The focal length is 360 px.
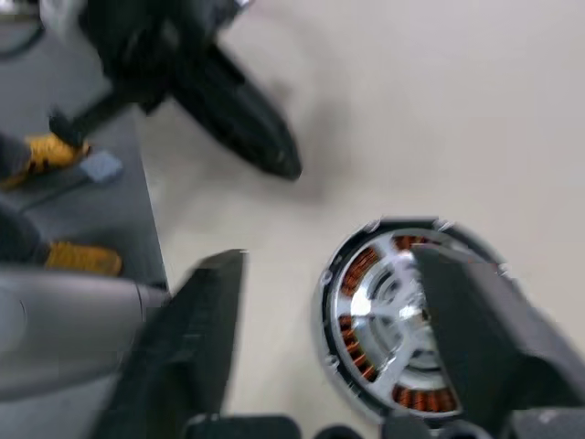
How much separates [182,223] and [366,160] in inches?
4.47

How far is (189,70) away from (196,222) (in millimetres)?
80

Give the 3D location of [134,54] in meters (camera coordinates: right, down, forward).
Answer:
(-0.062, -0.066, 0.144)

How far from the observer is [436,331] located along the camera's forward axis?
0.09m

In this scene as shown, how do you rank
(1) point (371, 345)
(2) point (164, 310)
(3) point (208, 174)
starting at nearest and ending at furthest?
(2) point (164, 310)
(1) point (371, 345)
(3) point (208, 174)

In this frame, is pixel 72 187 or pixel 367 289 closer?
pixel 367 289

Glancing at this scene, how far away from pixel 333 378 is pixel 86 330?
22.8cm

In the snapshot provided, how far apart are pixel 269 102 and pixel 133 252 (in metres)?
0.86

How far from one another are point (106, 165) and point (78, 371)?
2.690ft

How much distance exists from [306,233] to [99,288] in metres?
0.22

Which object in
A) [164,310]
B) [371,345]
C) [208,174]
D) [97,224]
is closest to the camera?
[164,310]

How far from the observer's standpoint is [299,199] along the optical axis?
0.20 m

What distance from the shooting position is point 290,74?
0.781 feet

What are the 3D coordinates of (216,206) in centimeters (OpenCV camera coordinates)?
(-4.0, -0.7, 20.1)

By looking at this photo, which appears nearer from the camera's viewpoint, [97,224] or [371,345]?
[371,345]

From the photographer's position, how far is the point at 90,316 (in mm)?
297

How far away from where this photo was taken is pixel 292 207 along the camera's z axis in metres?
0.20

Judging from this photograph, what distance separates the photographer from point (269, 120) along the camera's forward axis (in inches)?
6.40

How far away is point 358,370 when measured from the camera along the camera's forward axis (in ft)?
0.50

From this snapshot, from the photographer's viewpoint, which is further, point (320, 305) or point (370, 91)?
point (370, 91)

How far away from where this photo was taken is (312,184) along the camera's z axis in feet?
0.68

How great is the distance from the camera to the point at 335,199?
20.5cm

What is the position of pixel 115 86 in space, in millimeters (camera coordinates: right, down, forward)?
(-71, -55, 148)
